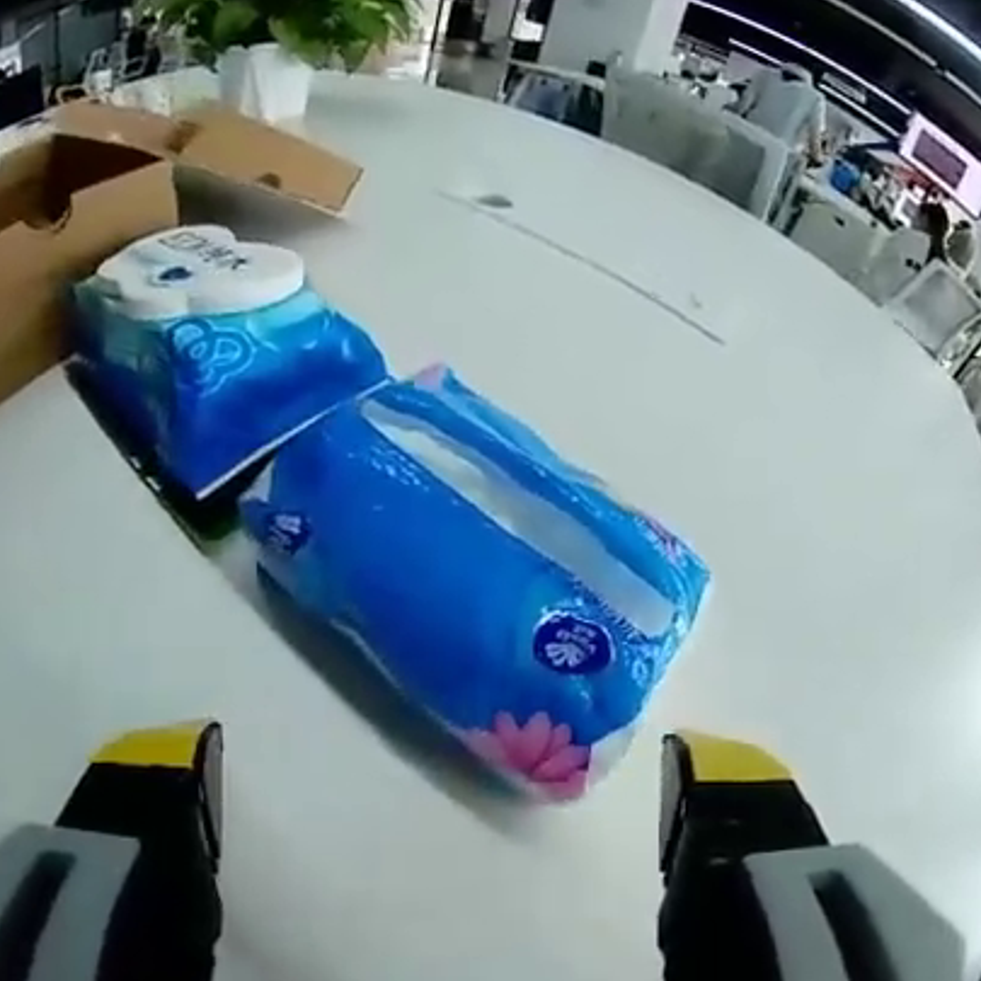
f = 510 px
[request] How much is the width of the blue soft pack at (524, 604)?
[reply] 8.0 cm
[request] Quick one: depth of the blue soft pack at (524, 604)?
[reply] 12.4 cm
